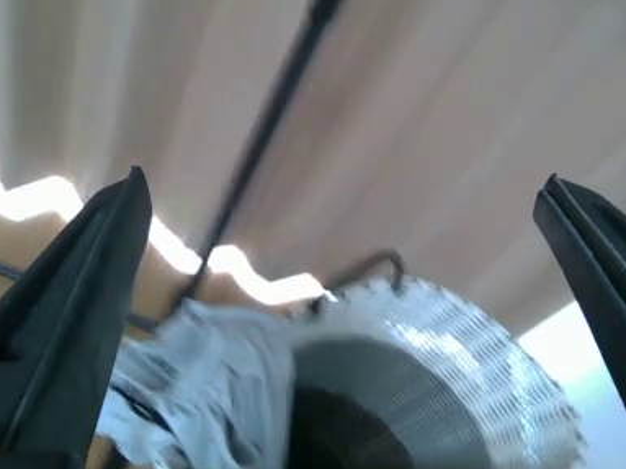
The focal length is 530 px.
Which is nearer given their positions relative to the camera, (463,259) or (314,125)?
(314,125)

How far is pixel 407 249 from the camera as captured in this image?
3.670ft

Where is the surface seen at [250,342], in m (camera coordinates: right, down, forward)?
(-0.051, 0.091, 0.454)

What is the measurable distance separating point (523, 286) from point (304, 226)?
47.2cm

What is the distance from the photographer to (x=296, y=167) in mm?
980

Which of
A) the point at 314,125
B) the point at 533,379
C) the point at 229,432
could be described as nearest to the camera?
the point at 229,432

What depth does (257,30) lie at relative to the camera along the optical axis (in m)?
0.763

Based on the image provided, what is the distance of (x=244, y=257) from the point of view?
110.6cm

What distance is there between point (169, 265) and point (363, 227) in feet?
1.290

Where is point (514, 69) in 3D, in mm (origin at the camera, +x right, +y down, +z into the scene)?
(305, -249, 795)

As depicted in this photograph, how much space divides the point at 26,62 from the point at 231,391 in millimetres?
671

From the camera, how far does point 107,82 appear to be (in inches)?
33.50

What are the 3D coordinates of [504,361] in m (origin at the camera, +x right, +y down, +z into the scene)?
(0.258, 0.170, 0.718)

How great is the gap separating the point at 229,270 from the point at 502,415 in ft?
1.941

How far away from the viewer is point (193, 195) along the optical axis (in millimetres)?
1047

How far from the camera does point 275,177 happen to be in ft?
3.292

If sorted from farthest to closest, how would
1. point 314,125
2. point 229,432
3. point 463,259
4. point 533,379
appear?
point 463,259
point 314,125
point 533,379
point 229,432

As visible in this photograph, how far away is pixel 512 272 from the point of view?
3.622ft

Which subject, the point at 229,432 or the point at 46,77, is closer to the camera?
the point at 229,432

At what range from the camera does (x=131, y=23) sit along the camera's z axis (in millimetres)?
767

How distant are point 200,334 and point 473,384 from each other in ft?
1.527

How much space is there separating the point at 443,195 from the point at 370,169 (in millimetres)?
159
